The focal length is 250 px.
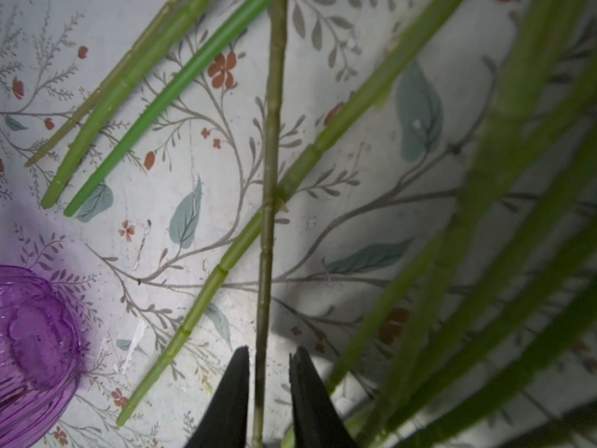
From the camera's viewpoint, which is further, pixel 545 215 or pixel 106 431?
pixel 106 431

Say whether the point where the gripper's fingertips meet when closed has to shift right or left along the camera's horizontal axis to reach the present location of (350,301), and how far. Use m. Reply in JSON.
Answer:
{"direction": "right", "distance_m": 0.030}

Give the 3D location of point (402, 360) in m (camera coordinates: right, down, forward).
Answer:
(0.034, 0.044, 0.091)

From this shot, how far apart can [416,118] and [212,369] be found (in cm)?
13.0

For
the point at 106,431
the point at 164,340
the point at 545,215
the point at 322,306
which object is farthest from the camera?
the point at 106,431

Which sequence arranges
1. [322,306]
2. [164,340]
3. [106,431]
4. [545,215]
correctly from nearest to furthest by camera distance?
[545,215] → [322,306] → [164,340] → [106,431]

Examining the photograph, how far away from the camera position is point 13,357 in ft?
0.494

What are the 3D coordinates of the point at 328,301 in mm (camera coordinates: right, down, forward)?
(11, 27, 98)

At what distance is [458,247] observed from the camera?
0.271ft

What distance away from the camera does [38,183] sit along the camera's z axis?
0.133m

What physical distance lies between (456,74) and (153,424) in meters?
0.206

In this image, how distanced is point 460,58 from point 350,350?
95mm

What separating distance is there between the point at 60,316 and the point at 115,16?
6.30 inches

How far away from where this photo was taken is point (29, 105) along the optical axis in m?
0.124

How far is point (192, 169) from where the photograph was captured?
4.08 inches

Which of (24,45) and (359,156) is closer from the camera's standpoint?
(359,156)

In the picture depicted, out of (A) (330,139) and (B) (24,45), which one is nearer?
(A) (330,139)

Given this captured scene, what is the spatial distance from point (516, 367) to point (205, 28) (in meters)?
0.149

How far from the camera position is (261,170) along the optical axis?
0.314 ft

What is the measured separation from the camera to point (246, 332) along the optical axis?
0.362ft

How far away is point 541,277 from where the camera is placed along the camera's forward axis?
0.078 meters

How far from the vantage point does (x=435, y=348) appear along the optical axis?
0.290ft

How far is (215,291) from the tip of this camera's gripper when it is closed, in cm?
3.6

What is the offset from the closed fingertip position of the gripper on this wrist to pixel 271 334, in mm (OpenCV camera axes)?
(0, -4, 12)

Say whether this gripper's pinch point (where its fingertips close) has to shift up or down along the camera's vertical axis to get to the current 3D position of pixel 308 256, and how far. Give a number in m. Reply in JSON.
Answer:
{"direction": "up", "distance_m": 0.037}

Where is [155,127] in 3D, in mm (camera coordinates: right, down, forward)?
(-64, -40, 105)

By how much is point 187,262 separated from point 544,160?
0.419 ft
